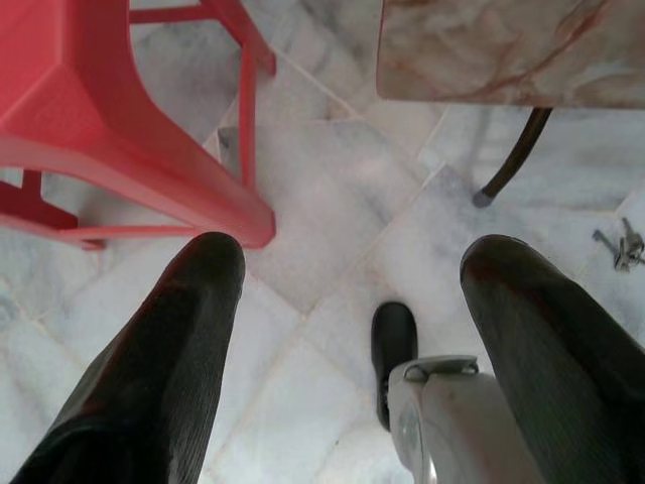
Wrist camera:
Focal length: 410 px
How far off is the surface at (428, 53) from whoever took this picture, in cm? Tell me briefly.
34.3 cm from the camera.
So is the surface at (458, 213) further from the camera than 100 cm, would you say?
nope
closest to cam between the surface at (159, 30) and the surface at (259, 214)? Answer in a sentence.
The surface at (259, 214) is nearer.
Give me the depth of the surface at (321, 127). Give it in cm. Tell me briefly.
Roughly 68.1 cm.
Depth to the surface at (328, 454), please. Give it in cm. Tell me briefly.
Somewhere near 63.8 cm.
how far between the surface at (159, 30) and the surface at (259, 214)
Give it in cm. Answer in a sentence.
I get 40.1 cm.
